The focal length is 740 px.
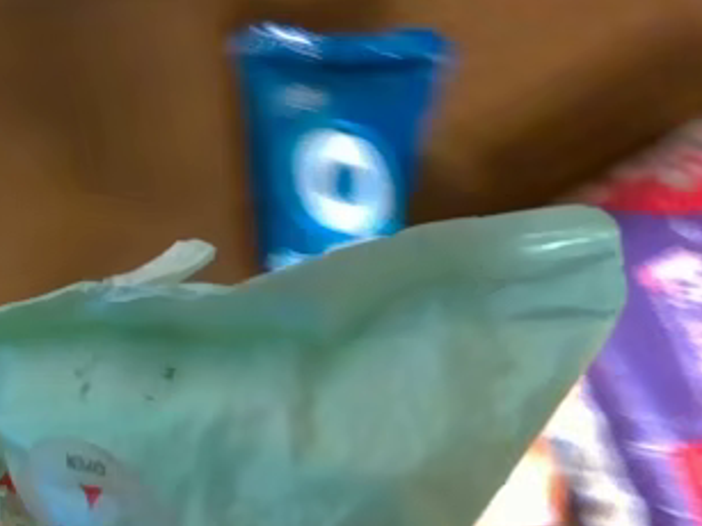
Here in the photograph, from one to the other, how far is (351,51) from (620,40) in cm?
12.5

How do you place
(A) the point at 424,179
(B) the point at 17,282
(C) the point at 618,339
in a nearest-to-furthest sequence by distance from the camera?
(B) the point at 17,282, (C) the point at 618,339, (A) the point at 424,179

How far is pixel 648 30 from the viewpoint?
12.20 inches

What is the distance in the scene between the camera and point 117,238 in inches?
8.86

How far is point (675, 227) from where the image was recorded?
9.36 inches

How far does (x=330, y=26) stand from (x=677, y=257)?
129 millimetres

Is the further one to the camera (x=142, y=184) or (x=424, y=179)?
(x=424, y=179)

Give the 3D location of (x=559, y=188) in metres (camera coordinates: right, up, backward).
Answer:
(0.074, 0.026, -0.292)

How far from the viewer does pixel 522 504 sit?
259mm

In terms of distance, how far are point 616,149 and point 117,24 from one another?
7.39 inches

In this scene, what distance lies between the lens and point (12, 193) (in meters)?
0.212

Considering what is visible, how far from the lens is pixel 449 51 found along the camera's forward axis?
0.903 ft

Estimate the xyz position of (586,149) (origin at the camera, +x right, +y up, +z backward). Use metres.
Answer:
(0.084, 0.041, -0.297)

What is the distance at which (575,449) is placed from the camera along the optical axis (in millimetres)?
253

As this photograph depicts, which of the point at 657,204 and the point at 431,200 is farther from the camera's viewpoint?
the point at 431,200

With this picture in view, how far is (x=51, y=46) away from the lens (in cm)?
21.9

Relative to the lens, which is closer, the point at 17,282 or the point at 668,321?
the point at 17,282

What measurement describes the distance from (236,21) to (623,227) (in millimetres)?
134

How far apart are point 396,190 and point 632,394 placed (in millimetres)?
91

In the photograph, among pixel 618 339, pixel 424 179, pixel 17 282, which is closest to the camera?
pixel 17 282

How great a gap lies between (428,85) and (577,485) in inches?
5.60

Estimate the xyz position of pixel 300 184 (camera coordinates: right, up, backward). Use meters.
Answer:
(-0.015, 0.023, -0.217)

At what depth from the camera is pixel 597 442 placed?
0.245 meters
